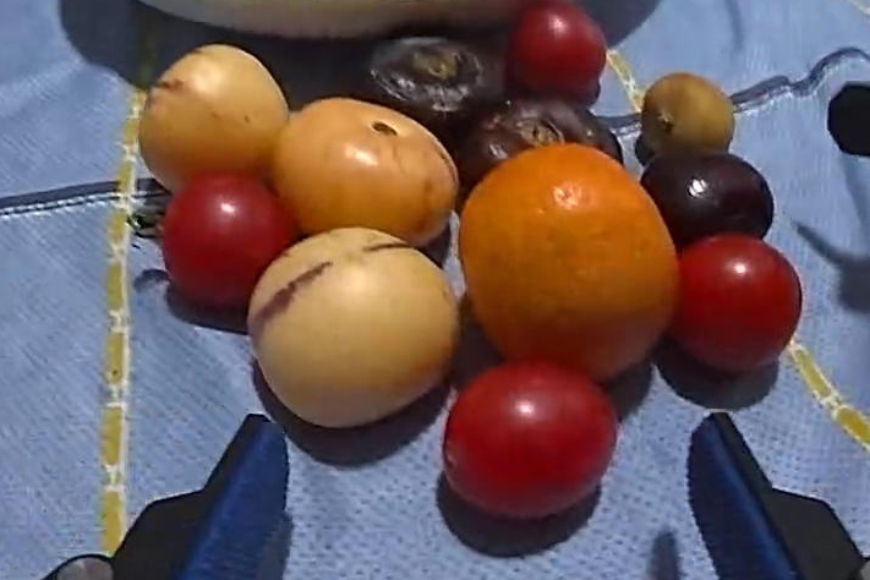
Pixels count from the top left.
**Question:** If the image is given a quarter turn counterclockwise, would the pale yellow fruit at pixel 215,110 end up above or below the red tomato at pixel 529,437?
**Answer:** below

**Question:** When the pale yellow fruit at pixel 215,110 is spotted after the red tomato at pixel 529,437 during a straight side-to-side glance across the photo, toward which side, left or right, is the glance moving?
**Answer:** left

